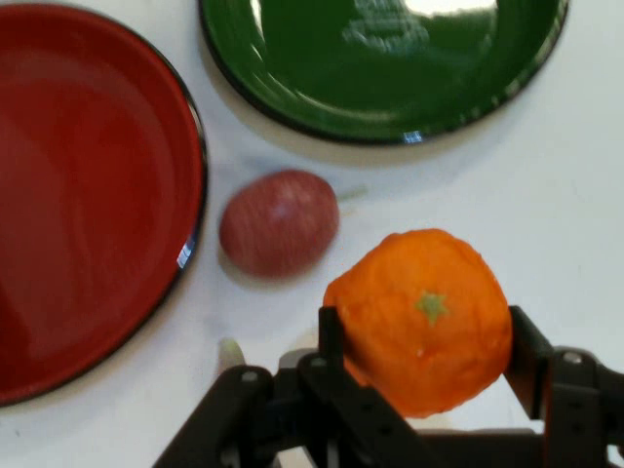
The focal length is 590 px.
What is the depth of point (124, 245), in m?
0.351
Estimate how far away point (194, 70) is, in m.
0.391
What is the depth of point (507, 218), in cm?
35.0
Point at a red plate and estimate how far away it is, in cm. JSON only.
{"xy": [78, 196], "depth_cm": 36.1}
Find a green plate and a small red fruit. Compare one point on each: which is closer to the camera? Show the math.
Green plate: at (391, 88), depth ≈ 37.6 cm
Small red fruit: at (279, 222), depth ≈ 31.0 cm
Compare the depths: 31.0 < 37.6
Closer: small red fruit
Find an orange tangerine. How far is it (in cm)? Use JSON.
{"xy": [421, 316], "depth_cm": 15.5}
